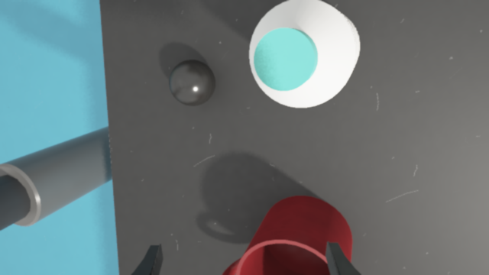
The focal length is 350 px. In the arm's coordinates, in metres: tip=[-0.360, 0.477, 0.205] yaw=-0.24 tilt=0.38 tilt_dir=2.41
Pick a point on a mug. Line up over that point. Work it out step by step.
Mug: pixel (298, 229)
Going straight down, the gripper lands at: (315, 126)
Offset right in the picture ≈ -0.002 m
Offset up in the picture ≈ -0.071 m
Picture right, in the arm's axes = (cos(yaw), sin(yaw)) = (cos(-0.24), sin(-0.24)) = (0.971, -0.238)
Picture up, in the arm's axes = (-sin(yaw), cos(yaw)) = (0.238, 0.971)
Move = offset right × picture right + offset up × picture up = -0.002 × (0.971, -0.238) + (-0.071) × (0.238, 0.971) = (-0.019, -0.068) m
New position = tip + move = (-0.360, 0.477) + (-0.019, -0.068) = (-0.379, 0.409) m
Length of the move = √((-0.019)² + (-0.068)²) = 0.071 m
Already lined up (within 0.02 m)? 0.071 ≥ 0.02, so no
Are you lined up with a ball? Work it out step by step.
Ball: pixel (192, 82)
Going straight down, the gripper lands at: (315, 126)
Offset right in the picture ≈ -0.103 m
Offset up in the picture ≈ 0.042 m
Picture right, in the arm's axes = (cos(yaw), sin(yaw)) = (cos(-0.24), sin(-0.24)) = (0.971, -0.238)
Picture up, in the arm's axes = (-sin(yaw), cos(yaw)) = (0.238, 0.971)
Move = offset right × picture right + offset up × picture up = -0.103 × (0.971, -0.238) + 0.042 × (0.238, 0.971) = (-0.090, 0.065) m
New position = tip + move = (-0.360, 0.477) + (-0.090, 0.065) = (-0.450, 0.542) m
Length of the move = √((-0.090)² + 0.065²) = 0.111 m
Lined up (within 0.02 m)? 0.111 ≥ 0.02, so no
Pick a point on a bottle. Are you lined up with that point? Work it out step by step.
Bottle: pixel (299, 54)
Going straight down, the gripper lands at: (315, 126)
Offset right in the picture ≈ 0.008 m, ignoring height (the point only appears left of the landing spot because of the viewpoint)
Offset up in the picture ≈ 0.072 m
Picture right, in the arm's axes = (cos(yaw), sin(yaw)) = (cos(-0.24), sin(-0.24)) = (0.971, -0.238)
Picture up, in the arm's axes = (-sin(yaw), cos(yaw)) = (0.238, 0.971)
Move = offset right × picture right + offset up × picture up = 0.008 × (0.971, -0.238) + 0.072 × (0.238, 0.971) = (0.025, 0.068) m
New position = tip + move = (-0.360, 0.477) + (0.025, 0.068) = (-0.335, 0.545) m
Length of the move = √(0.025² + 0.068²) = 0.072 m
Lined up (within 0.02 m)? 0.072 ≥ 0.02, so no
